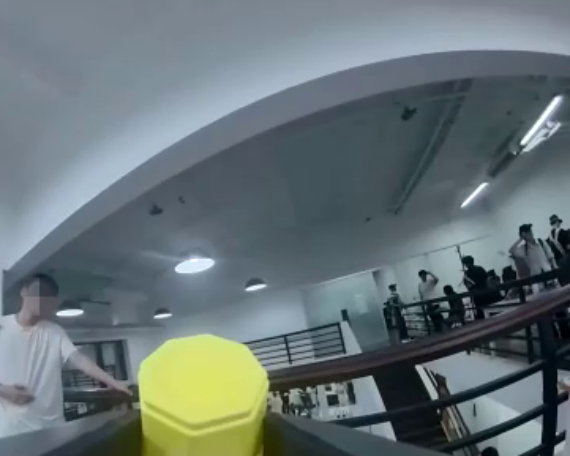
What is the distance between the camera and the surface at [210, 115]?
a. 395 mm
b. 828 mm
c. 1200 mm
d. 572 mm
c. 1200 mm
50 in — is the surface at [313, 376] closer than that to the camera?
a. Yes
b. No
a. Yes
